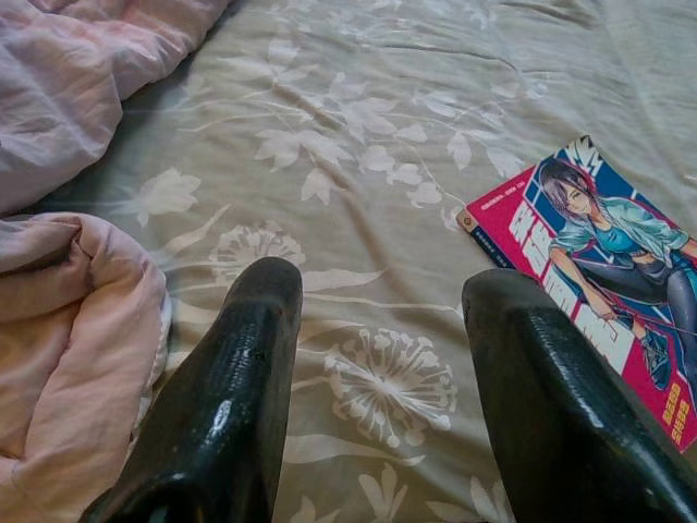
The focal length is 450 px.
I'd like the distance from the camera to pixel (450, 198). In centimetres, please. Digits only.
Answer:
33.1
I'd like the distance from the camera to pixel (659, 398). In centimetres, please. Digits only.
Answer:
27.6
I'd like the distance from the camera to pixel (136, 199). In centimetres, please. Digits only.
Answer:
28.3
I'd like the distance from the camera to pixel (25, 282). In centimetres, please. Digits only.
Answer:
21.8
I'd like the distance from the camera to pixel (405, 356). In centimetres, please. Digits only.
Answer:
27.0
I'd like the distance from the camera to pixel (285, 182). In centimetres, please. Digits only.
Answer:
31.1
